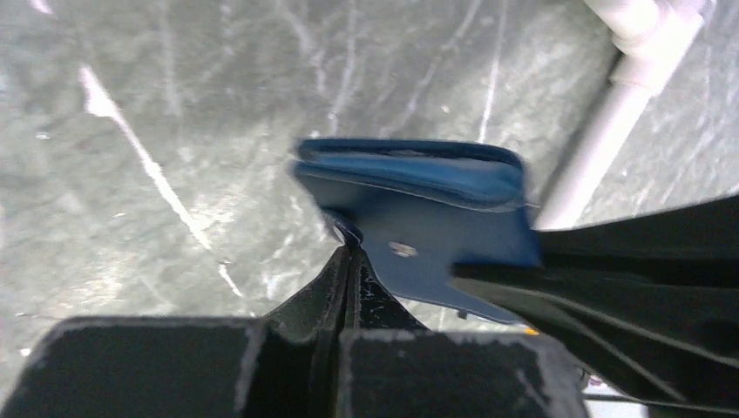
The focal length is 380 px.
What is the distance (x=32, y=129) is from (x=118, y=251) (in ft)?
0.21

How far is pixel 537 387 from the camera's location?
0.03 m

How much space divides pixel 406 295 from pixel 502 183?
104 mm

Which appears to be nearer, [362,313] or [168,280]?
[362,313]

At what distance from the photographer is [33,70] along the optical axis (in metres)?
0.14

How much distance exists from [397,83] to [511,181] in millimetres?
136

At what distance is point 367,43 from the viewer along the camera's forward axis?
0.20 metres

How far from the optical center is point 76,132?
0.523 ft

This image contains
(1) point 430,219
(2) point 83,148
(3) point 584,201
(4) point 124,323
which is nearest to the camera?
(4) point 124,323

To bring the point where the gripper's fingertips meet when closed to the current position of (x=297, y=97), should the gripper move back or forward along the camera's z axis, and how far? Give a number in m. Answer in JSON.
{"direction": "forward", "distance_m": 0.043}

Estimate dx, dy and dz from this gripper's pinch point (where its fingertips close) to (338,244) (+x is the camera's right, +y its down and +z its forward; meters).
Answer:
(-0.013, 0.004, 0.093)

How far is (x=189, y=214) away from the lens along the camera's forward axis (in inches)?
7.68

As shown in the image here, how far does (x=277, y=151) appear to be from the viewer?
200mm

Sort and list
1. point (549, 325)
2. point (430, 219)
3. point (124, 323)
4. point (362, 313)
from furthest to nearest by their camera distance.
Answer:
1. point (549, 325)
2. point (430, 219)
3. point (362, 313)
4. point (124, 323)

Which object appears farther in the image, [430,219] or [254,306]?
[254,306]

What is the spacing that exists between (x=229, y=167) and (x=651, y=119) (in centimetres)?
35.4

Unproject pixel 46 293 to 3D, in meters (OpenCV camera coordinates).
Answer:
(-0.158, 0.040, 0.182)

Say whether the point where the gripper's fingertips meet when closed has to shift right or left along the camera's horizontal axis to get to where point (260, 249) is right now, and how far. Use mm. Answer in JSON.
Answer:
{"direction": "left", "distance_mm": 57}

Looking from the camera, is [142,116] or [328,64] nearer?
[142,116]

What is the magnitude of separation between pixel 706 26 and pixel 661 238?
32.4 cm

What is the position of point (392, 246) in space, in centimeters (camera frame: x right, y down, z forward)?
(0.9, 1.3, 14.6)

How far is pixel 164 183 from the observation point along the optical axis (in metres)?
0.18

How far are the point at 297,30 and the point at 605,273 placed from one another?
0.533 ft

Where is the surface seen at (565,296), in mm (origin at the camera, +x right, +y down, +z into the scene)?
(59, 26, 113)

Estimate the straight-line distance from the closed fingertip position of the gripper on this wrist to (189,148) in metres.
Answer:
0.10

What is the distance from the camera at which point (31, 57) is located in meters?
0.14

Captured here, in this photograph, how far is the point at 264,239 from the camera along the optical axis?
219 millimetres
